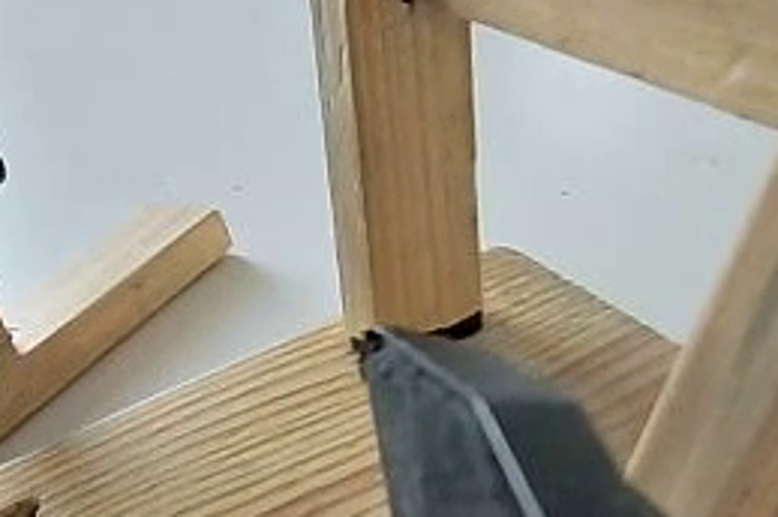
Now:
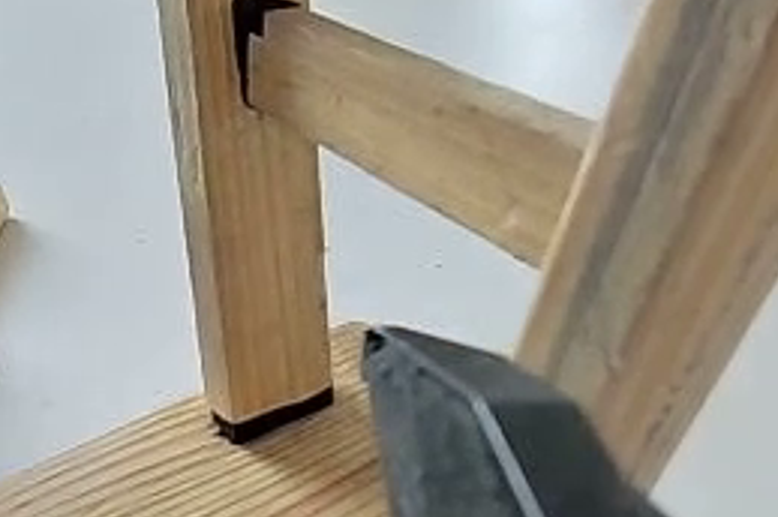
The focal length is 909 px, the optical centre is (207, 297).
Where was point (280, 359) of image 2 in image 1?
[428, 278]
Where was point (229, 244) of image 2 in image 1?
[378, 153]
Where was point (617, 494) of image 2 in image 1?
on the gripper
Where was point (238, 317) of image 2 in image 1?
[387, 232]
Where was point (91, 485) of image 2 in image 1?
[239, 417]
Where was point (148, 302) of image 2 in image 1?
[256, 245]
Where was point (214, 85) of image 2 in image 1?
out of view
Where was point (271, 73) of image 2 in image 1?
out of view
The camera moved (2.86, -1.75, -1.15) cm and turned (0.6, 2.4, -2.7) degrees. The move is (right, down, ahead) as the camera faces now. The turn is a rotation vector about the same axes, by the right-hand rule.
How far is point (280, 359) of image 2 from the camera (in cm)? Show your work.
Same point in image 1: (428, 278)
Lens distortion: small
With the camera's turn undone = (428, 278) rotated by (-0.6, -2.4, 2.7) degrees = (388, 297)
Parallax in x = 388 - 280 = 108 px
Pixels from centre = 388 - 207 = 181 px
Depth = (focal length × move right - pixels from centre × move ahead) / parallax = (909 × 2.86 - 181 × (-1.15)) / 108 = (2599.74 - (-208.15)) / 108 = 2807.89 / 108 = 26.0 cm
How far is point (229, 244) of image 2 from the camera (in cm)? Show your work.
Same point in image 1: (378, 153)
Lens distortion: small
With the camera's turn undone = (378, 153) rotated by (-0.6, -2.4, 2.7) degrees = (345, 171)
Parallax in x = 345 - 229 = 116 px
Pixels from centre = 345 - 207 = 138 px
Depth = (focal length × move right - pixels from centre × move ahead) / parallax = (909 × 2.86 - 138 × (-1.15)) / 116 = (2599.74 - (-158.7)) / 116 = 2758.44 / 116 = 23.8 cm
